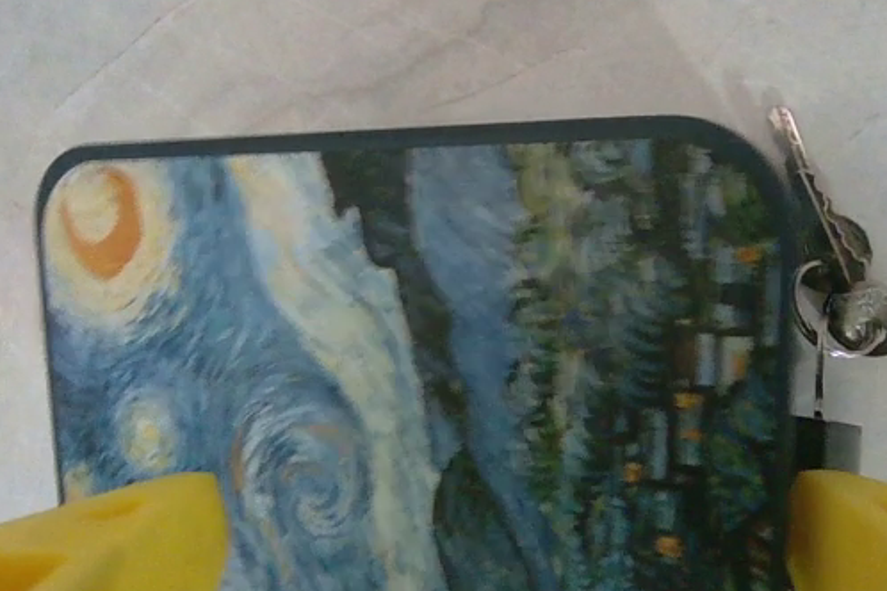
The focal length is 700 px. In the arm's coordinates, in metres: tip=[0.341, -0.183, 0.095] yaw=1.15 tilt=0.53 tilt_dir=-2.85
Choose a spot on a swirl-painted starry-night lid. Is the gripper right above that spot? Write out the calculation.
Swirl-painted starry-night lid: pixel (471, 364)
Where the gripper would land: (509, 505)
Error right in the picture ≈ -0.005 m
Error up in the picture ≈ 0.020 m
Picture right, in the arm's axes = (cos(yaw), sin(yaw)) = (cos(1.15), sin(1.15)) = (0.408, 0.913)
Picture up, in the arm's axes = (-sin(yaw), cos(yaw)) = (-0.913, 0.408)
Move = error right * picture right + error up * picture up = -0.005 * (0.408, 0.913) + 0.020 * (-0.913, 0.408) = (-0.020, 0.004) m
Goal = tip + move = (0.341, -0.183) + (-0.020, 0.004) = (0.321, -0.179) m
Distance to move = sqrt((-0.020)^2 + 0.004^2) = 0.02040 m
Lined up (within 0.02 m)? 0.02040 >= 0.02, so no
